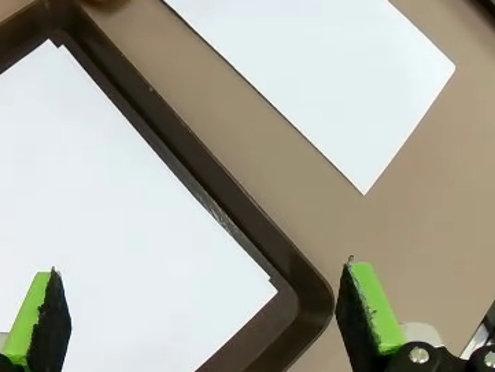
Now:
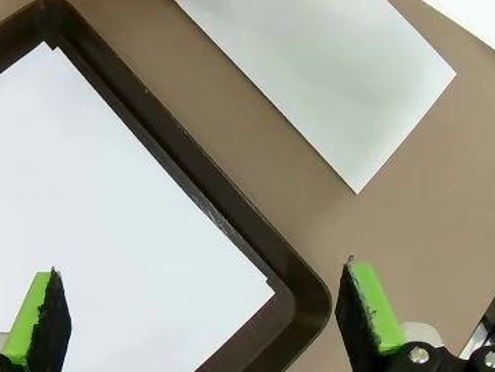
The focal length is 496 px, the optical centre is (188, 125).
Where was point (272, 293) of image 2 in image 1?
[274, 291]
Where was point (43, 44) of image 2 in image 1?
[47, 42]
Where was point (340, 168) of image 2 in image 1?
[345, 168]
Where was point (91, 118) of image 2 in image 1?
[95, 116]
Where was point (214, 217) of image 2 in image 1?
[217, 216]
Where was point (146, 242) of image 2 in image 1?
[149, 240]
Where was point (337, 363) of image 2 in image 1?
[339, 362]
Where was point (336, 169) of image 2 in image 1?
[339, 169]
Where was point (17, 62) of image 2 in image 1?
[21, 60]
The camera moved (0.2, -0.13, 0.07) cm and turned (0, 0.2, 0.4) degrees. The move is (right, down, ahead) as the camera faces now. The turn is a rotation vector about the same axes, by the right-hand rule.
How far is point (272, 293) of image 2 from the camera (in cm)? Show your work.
In image 1: (274, 291)
Lens distortion: too large to triangulate
Depth by eye ≈ 40.5 cm
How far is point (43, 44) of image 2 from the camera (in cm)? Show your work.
In image 1: (47, 42)
Lens distortion: too large to triangulate
Depth by eye ≈ 44.9 cm
